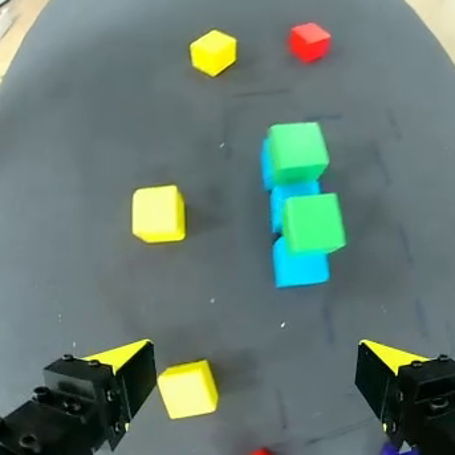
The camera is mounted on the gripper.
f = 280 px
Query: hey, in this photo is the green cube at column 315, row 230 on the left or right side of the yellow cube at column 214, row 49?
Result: right
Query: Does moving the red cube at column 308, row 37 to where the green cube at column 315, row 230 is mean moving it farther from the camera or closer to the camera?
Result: closer
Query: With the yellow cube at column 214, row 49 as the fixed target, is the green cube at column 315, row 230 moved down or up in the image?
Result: up
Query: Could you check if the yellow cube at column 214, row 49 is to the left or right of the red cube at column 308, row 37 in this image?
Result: left
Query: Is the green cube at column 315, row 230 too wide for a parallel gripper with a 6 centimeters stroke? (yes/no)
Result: no
